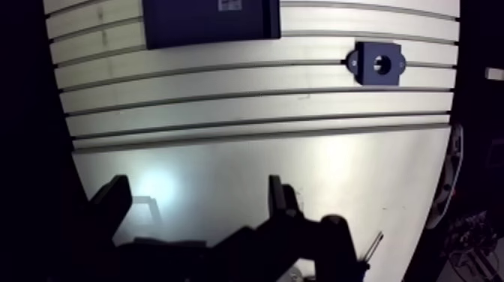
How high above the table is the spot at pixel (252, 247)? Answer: 0.400 m
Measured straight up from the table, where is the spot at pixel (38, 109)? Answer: 0.038 m
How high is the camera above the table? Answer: 0.475 m
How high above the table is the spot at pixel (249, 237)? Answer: 0.394 m
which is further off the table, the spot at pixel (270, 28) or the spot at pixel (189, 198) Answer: the spot at pixel (270, 28)
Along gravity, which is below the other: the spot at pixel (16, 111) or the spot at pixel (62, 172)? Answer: the spot at pixel (62, 172)
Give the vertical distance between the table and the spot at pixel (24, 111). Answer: 0.072 m
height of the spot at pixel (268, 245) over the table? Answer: 0.397 m
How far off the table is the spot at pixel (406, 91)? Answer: 0.000 m
